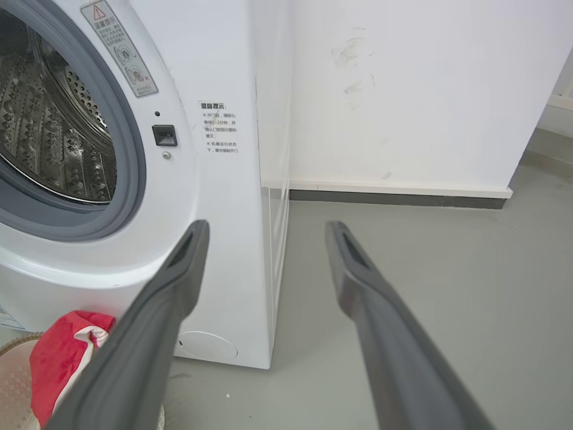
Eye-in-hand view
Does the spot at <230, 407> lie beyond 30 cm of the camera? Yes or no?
Yes
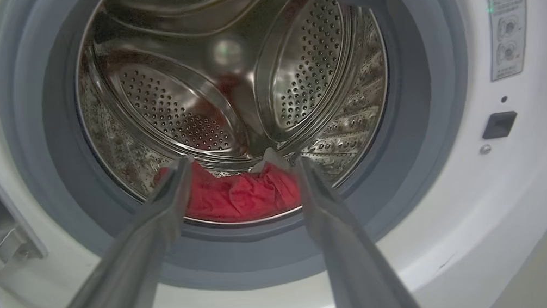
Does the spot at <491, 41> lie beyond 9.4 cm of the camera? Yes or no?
Yes
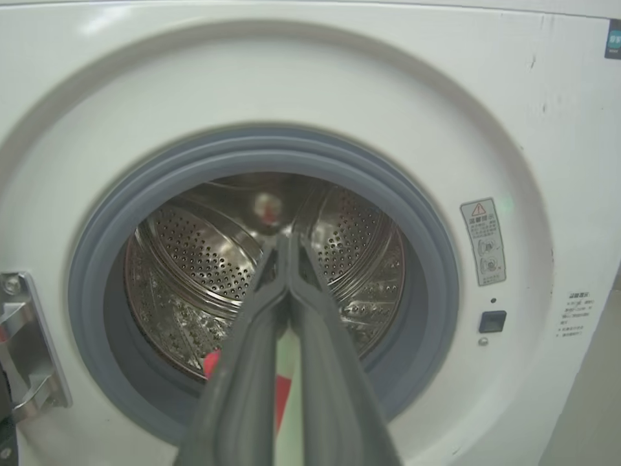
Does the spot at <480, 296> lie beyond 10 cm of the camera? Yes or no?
Yes
